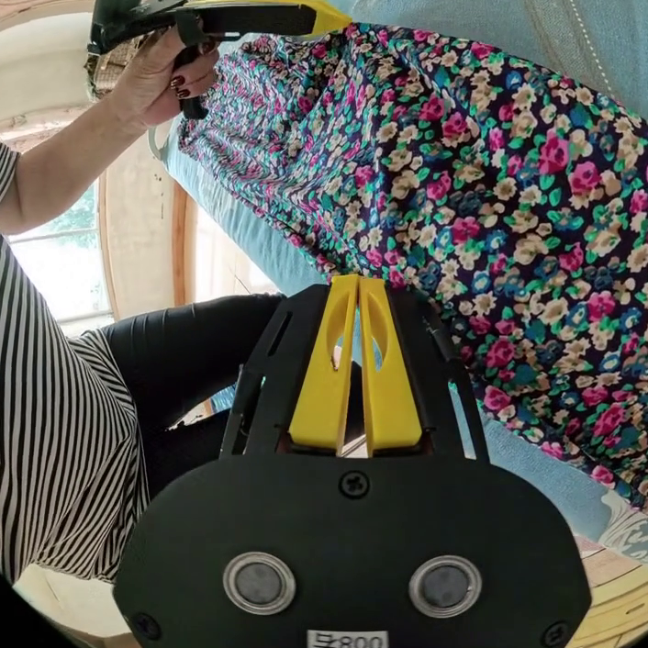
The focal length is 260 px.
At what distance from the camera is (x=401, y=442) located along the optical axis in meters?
0.06

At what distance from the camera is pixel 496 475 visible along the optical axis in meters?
0.04

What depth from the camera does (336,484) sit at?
0.163ft

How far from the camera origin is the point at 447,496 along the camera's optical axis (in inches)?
1.75

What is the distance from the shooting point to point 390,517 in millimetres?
43

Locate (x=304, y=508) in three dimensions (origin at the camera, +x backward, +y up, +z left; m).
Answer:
(-0.046, -0.038, 0.005)

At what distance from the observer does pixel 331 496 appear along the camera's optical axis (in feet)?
0.16

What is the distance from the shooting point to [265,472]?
0.05 metres

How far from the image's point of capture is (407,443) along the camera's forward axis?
0.06 m

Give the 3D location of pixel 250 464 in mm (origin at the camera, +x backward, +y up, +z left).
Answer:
(-53, -32, 17)

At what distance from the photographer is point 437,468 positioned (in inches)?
1.94
